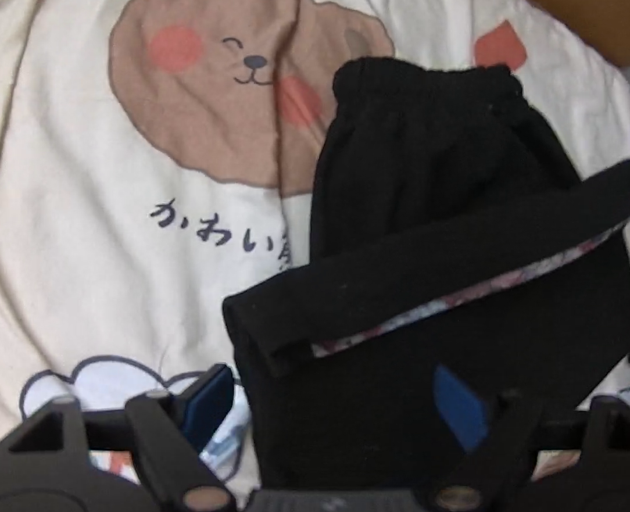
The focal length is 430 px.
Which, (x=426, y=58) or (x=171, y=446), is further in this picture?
(x=426, y=58)

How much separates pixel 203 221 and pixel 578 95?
1.238 ft

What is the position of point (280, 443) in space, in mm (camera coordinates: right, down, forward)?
(-21, 107, 231)

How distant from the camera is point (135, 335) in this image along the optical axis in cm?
23.8

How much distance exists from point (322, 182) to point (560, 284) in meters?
0.213

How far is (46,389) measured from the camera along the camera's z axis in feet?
0.702

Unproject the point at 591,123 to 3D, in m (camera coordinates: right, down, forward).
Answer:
(0.277, -0.137, 0.359)

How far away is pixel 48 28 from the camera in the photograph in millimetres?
218

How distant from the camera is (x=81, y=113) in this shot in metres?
0.229

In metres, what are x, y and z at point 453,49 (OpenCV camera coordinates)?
(0.116, -0.178, 0.329)

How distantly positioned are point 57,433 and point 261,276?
0.175m

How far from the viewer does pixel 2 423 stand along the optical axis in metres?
0.201

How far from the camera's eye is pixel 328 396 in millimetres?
243

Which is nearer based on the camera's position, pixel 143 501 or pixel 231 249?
pixel 143 501

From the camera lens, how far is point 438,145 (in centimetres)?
25.4

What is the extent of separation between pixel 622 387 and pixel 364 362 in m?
0.313

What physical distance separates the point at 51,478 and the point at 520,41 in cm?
45.1

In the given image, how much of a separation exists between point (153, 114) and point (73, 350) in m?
0.149

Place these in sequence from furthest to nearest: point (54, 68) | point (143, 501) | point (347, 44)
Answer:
point (347, 44), point (54, 68), point (143, 501)

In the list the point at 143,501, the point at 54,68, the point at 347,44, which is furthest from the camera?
the point at 347,44

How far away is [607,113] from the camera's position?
37.5 centimetres

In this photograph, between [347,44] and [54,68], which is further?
[347,44]

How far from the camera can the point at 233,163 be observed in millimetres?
255
